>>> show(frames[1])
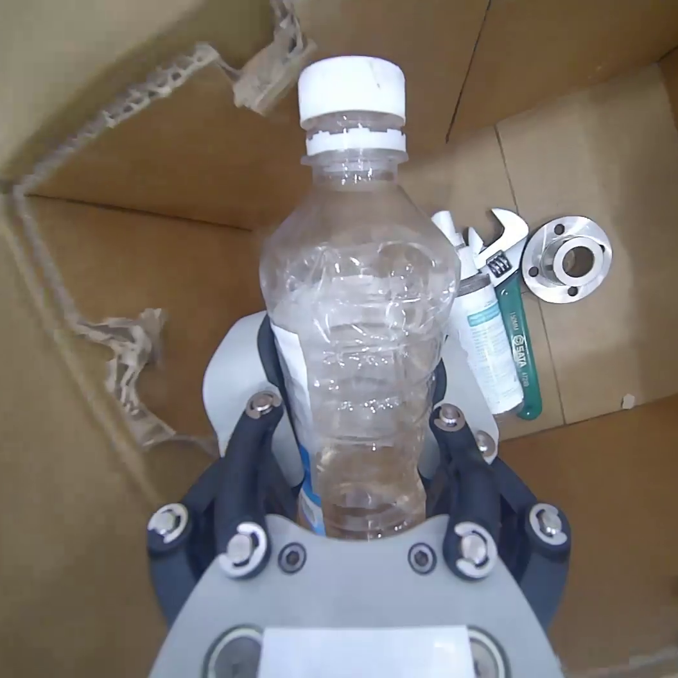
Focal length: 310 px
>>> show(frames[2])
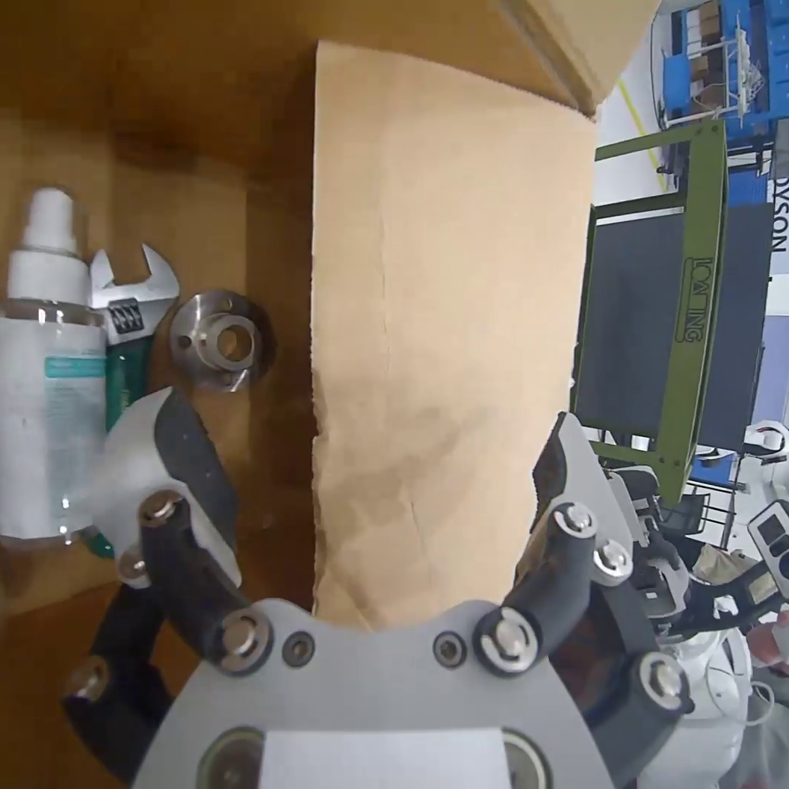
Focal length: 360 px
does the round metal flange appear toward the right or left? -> left
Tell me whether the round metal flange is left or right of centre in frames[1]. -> right
